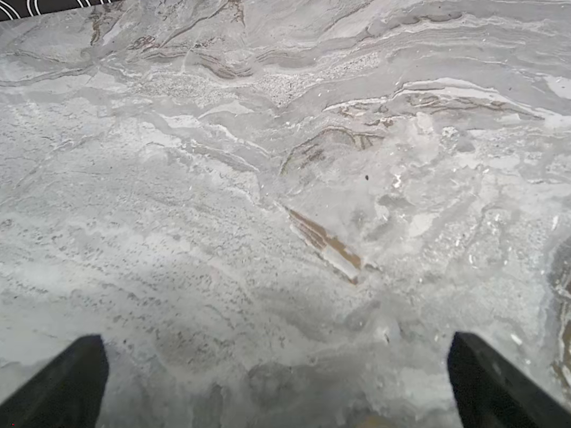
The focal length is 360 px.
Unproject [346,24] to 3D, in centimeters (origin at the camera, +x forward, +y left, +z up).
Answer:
(28.1, -5.1, 14.8)

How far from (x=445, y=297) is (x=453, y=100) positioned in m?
0.124

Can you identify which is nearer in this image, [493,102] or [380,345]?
[380,345]

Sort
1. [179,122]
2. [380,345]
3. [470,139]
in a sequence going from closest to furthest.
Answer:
[380,345] → [470,139] → [179,122]

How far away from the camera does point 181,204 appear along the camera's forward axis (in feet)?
0.670

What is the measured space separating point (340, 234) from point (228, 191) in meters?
0.068

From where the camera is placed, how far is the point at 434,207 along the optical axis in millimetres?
188

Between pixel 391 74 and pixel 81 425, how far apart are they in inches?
9.41

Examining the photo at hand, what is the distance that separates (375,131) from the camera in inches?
8.59

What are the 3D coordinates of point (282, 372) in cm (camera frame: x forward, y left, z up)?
(15.7, 0.2, -5.8)

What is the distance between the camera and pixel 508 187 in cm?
18.9

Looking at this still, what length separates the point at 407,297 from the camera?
0.548 ft

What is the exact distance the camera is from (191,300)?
17.6 centimetres

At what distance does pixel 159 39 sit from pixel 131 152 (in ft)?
0.415

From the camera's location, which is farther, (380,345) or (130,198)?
(130,198)

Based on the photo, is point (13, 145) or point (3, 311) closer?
point (3, 311)

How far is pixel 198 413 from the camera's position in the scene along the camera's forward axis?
15.3 cm

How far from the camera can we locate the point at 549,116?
0.691 ft

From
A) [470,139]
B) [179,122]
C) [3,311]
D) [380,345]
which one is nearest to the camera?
[380,345]

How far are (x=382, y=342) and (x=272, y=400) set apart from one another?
0.161 feet

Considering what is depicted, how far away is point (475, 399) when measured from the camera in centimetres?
9.2

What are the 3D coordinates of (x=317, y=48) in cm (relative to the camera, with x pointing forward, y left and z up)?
(26.7, -2.5, 12.2)

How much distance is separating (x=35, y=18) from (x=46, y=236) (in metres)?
0.274
